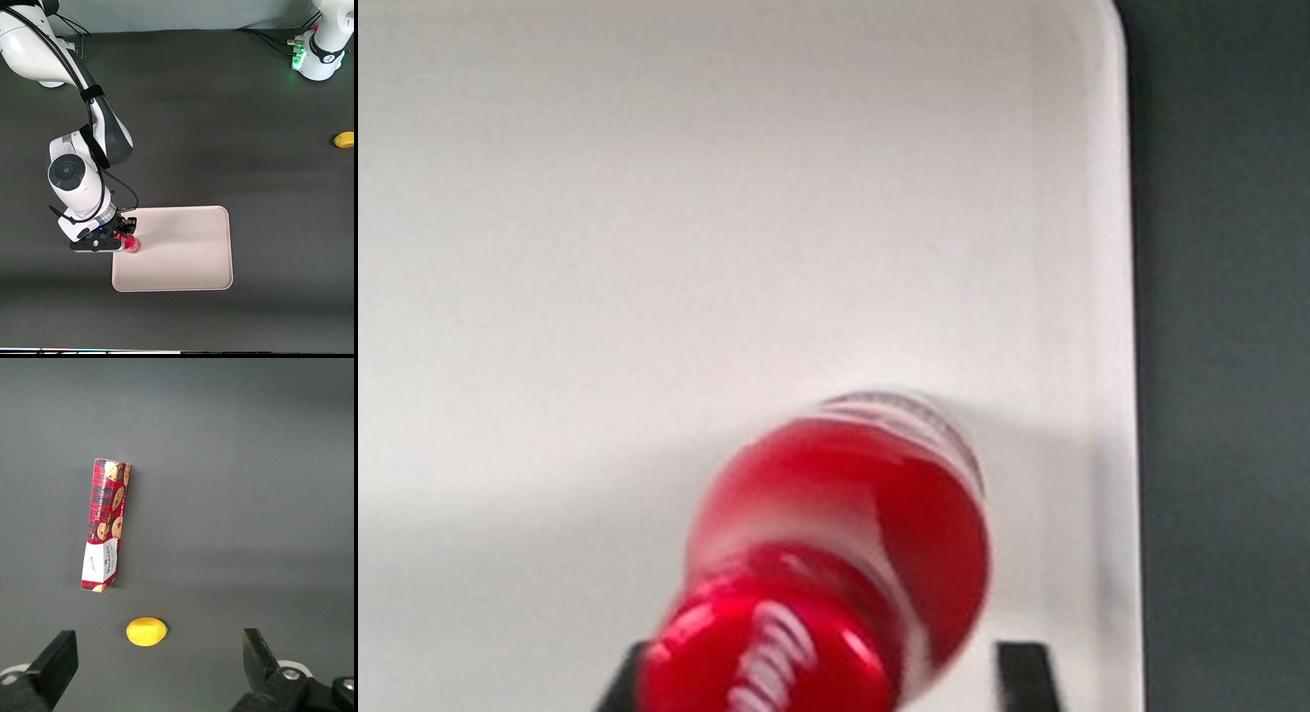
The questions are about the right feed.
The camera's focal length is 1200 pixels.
Of the red coke bottle at [840, 539] and the pale tray at [358, 324], the shallower in depth is the red coke bottle.
Of the surface at [545, 630] and the surface at [731, 653], the shallower in depth is the surface at [731, 653].
Of the surface at [793, 653] and the surface at [645, 150], the shallower in depth is the surface at [793, 653].
Of the surface at [372, 231] and the surface at [805, 435], the shallower in depth is the surface at [805, 435].
The surface at [645, 150] and the pale tray at [358, 324] sit about 3.5 inches from each other.
From the viewpoint of this photo, the surface at [1184, 674] is 12.0 inches away.
The actual distance between the surface at [793, 653] and the red coke bottle at [840, 539] is close to 0.8 inches.
The distance from the surface at [1184, 674] to the surface at [731, 653] is 8.3 inches.
